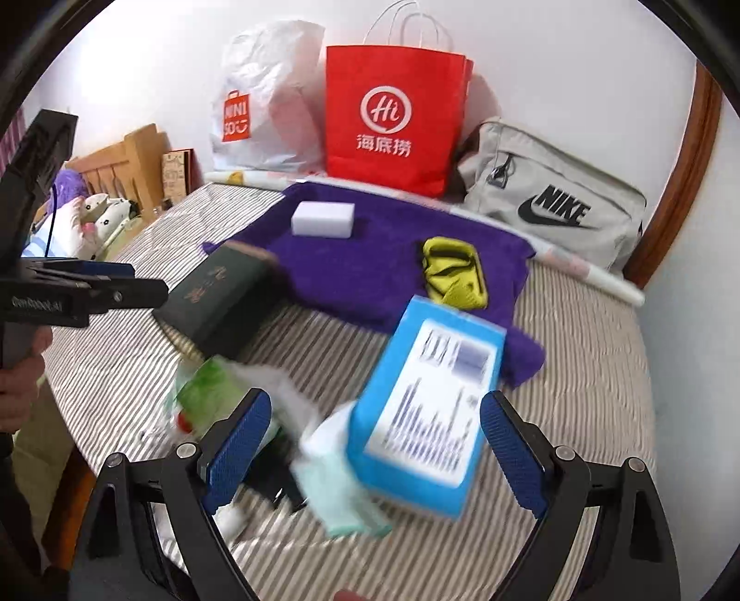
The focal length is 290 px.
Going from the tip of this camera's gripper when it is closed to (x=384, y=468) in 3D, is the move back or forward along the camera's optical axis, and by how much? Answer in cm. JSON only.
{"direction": "forward", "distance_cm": 2.3}

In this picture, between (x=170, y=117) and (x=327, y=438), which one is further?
(x=170, y=117)

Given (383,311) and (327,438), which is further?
(383,311)

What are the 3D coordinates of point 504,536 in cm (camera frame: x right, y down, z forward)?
(10.6, 18.4, 16.5)

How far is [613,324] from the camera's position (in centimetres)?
33.2

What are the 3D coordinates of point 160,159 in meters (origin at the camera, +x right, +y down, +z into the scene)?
(-0.751, -0.541, 0.668)

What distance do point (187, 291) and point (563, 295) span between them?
477 millimetres

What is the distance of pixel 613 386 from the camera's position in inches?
10.36

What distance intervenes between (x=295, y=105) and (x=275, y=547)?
611 millimetres

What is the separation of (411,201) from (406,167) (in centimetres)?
9.4

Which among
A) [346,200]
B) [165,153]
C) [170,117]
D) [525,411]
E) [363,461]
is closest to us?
[363,461]

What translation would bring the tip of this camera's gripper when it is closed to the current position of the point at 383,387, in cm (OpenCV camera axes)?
(0.4, 1.3, 5.9)

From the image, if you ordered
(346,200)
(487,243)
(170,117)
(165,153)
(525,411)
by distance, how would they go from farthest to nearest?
(165,153)
(170,117)
(346,200)
(487,243)
(525,411)

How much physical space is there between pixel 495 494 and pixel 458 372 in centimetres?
11.7

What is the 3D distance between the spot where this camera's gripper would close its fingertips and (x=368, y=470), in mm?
60

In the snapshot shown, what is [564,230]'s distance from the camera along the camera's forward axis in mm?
367

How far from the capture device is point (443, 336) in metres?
0.219

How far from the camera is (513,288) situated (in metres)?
0.307

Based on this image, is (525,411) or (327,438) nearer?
(327,438)

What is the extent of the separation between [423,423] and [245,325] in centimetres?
18.3

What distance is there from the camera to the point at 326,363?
0.869 ft

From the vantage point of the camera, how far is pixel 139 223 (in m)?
0.758

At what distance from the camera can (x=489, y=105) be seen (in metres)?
0.401

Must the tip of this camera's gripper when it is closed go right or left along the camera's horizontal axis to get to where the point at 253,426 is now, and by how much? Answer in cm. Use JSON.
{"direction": "left", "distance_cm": 4.5}

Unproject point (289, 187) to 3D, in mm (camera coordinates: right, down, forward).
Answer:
(-144, -210, 424)

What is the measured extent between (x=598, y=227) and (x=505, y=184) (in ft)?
0.568

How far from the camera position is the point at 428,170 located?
43.6cm
